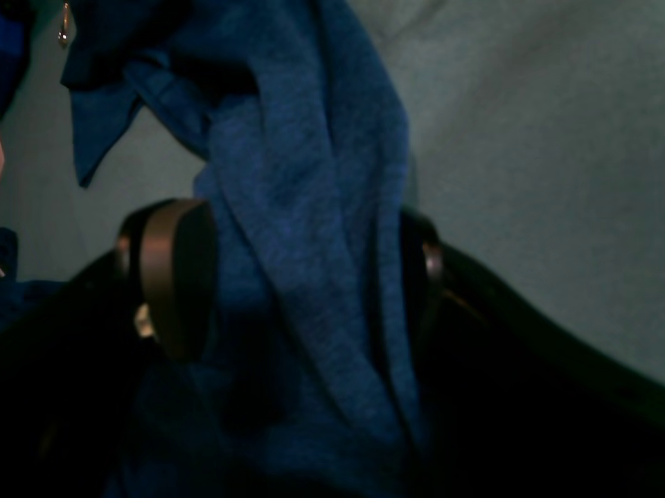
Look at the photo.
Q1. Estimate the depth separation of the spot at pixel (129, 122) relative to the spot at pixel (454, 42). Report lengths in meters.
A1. Around 0.093 meters, I think.

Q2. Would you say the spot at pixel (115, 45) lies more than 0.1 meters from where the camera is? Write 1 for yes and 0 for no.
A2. 1

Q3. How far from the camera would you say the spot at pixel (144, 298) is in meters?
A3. That's 0.076 meters.

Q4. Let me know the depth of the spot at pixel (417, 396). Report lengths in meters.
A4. It's roughly 0.086 meters from the lens.

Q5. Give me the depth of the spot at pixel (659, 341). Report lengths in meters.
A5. Around 0.084 meters.

